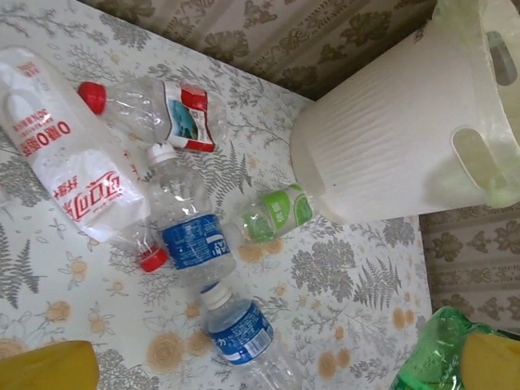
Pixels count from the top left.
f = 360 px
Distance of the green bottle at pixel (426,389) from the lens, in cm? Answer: approx. 25.8 centimeters
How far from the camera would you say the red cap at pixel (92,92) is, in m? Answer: approx. 0.354 meters
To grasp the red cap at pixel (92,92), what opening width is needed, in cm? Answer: approx. 2.9 centimeters
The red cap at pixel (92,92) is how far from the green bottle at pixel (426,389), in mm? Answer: approx. 393 millimeters
